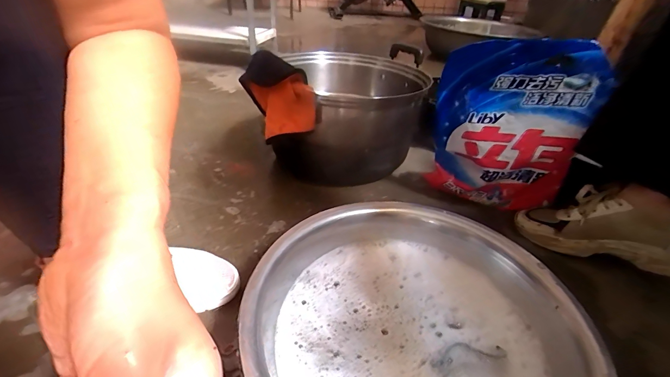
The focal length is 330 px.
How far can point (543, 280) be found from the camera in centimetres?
38.0

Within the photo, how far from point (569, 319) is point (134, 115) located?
431 millimetres

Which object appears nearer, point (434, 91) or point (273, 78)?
point (273, 78)

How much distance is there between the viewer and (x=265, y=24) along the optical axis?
1514 millimetres

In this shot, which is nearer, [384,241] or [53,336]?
[53,336]

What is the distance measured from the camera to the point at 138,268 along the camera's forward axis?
143mm

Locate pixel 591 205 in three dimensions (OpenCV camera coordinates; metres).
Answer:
(0.397, 0.026, 0.509)

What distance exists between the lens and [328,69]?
0.782m

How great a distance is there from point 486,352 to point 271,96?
0.468 metres

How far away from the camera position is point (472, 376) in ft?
1.067

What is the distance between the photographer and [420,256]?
0.466 m

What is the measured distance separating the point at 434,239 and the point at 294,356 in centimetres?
25.1

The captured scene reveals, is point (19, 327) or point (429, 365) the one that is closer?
point (429, 365)

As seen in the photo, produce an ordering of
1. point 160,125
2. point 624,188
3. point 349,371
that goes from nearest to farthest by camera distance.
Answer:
point 160,125
point 349,371
point 624,188

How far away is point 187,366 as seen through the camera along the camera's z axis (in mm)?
145

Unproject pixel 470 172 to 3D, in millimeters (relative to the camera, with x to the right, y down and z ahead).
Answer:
(257, -30, 623)

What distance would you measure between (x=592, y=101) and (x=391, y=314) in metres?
0.433

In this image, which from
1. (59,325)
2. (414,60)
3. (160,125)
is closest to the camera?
(59,325)

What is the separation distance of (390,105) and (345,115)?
9.8 centimetres

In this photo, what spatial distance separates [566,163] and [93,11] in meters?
0.670

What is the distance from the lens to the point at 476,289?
0.427m

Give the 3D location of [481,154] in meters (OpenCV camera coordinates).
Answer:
(0.258, -0.059, 0.581)

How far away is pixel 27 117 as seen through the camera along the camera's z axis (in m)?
0.246
